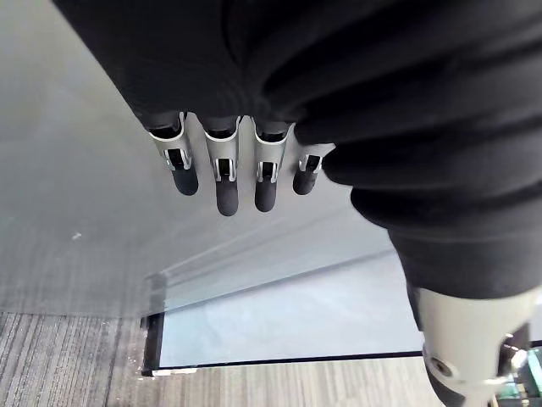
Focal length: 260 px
Input: What's farther from the viewpoint: the spot at pixel (201, 142) or the spot at pixel (26, 189)?
Output: spot at pixel (26, 189)
Input: what depth is the spot at pixel (249, 99) at
(in cm) Digits only.
Output: 7.3
Input: does the spot at pixel (81, 197) sit further than 34 centimeters away from the lens
Answer yes or no.
Output: no
